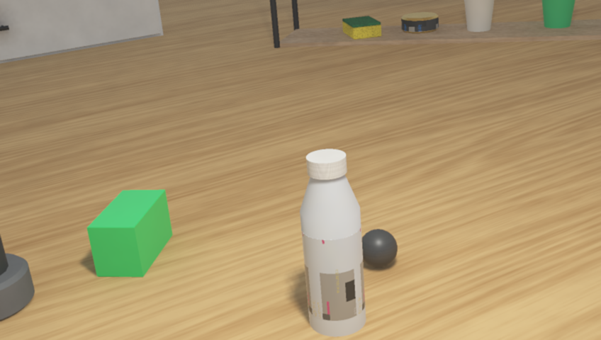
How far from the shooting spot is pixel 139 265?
67.1cm

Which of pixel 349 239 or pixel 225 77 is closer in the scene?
pixel 349 239

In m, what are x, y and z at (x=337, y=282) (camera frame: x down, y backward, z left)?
(0.087, -0.543, -0.029)

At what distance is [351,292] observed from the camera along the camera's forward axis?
0.55 meters

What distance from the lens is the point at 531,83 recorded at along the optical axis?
1186 millimetres

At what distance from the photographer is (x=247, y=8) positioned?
7.369 feet

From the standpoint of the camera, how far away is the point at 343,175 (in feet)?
1.73

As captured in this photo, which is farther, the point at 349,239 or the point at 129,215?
the point at 129,215

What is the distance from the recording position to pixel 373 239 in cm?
64.1

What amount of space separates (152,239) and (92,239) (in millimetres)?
60

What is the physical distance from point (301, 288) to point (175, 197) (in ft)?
0.90

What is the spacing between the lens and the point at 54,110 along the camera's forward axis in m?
1.27

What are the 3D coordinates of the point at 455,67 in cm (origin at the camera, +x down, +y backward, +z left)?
(-19.3, -132.9, -29.2)

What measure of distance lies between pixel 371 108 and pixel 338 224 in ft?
2.06

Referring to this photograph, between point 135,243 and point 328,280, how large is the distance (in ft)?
0.70

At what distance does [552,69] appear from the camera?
4.131 feet

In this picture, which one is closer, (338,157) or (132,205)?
(338,157)
